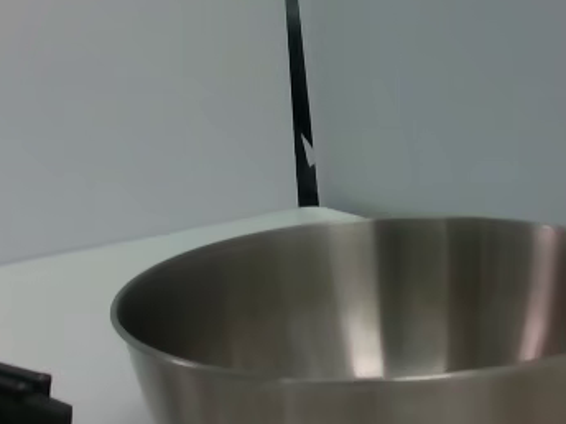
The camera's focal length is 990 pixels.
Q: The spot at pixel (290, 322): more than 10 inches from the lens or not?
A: Yes
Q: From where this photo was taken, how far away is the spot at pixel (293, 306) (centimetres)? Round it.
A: 52 centimetres
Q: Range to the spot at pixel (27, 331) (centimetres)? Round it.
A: 69 centimetres
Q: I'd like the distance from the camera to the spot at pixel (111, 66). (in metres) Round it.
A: 0.90 metres
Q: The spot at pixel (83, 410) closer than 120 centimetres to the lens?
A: Yes
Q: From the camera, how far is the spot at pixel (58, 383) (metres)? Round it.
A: 0.59 metres
